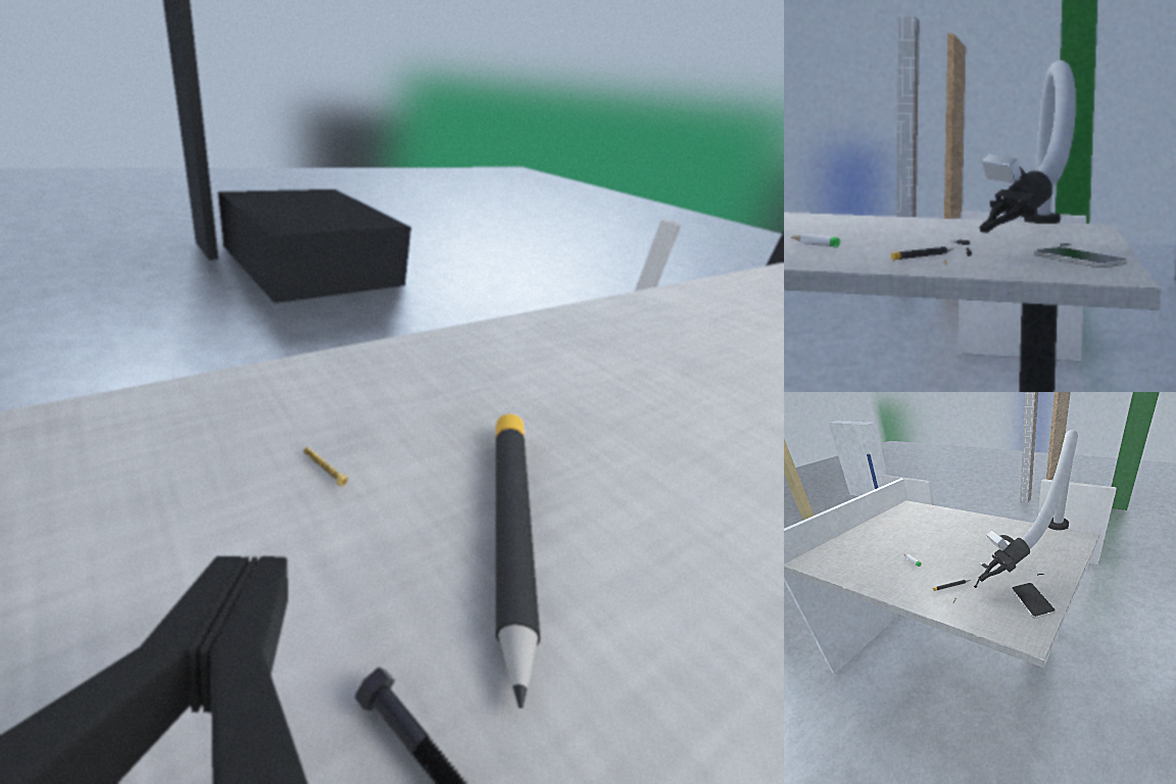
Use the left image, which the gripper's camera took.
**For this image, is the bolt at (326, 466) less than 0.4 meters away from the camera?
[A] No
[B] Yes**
[B]

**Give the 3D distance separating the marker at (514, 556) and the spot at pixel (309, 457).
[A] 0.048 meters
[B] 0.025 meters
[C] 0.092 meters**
[C]

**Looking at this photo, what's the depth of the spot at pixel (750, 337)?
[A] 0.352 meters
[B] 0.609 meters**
[A]

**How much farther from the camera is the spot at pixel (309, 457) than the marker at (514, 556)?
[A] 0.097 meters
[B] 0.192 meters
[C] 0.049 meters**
[C]

